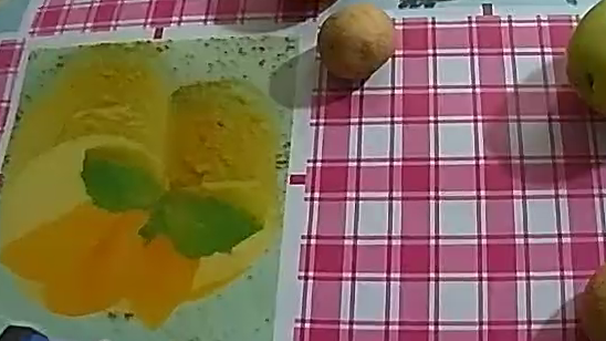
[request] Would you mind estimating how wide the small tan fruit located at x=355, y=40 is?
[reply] About 2.7 cm.
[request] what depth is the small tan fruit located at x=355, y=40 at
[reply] Around 21.6 cm.
